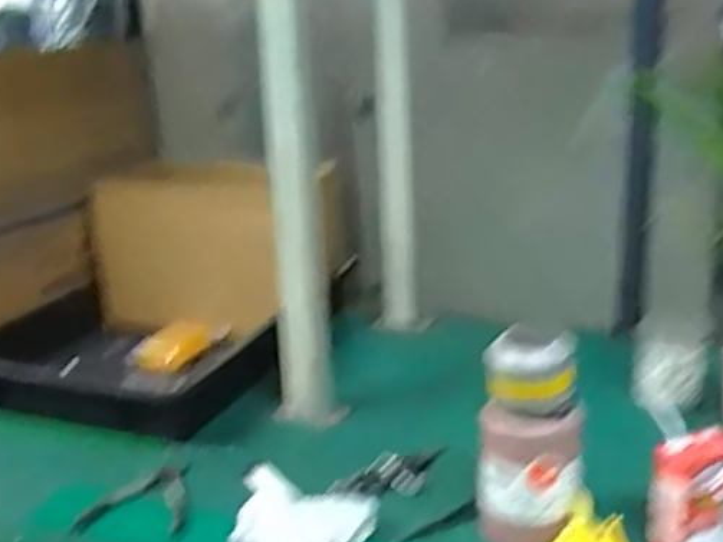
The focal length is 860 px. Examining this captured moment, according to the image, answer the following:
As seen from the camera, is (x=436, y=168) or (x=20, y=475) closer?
(x=20, y=475)

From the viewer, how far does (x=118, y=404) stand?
0.996m

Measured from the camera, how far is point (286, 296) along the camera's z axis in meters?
1.079

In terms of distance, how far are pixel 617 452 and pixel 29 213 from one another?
2.714 ft

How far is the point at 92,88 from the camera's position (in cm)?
119.1

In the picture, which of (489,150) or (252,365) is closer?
(252,365)

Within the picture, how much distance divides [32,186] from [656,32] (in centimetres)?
95.3

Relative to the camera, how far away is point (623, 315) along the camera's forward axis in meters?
1.322

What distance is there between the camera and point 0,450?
0.950 meters

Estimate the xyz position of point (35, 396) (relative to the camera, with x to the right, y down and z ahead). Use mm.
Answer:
(-389, 149, 1026)

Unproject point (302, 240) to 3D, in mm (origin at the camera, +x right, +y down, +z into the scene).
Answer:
(-72, -37, 1051)

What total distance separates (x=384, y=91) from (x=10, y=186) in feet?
1.695

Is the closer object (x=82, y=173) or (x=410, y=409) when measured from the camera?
(x=410, y=409)

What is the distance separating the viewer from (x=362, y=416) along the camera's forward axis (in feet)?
3.510

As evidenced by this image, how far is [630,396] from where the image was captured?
3.441 ft

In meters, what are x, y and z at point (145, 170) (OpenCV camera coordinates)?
(-0.320, -0.149, 1.280)

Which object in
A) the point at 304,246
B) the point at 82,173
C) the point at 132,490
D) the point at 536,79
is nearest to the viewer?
the point at 132,490

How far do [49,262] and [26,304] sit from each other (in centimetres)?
6.8

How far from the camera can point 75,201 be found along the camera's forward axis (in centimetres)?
122.2

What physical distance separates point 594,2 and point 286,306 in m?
1.389

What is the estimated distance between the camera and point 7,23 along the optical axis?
1.291 metres

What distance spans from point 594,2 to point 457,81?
380 millimetres

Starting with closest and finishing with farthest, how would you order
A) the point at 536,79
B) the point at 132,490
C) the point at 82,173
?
the point at 132,490
the point at 82,173
the point at 536,79
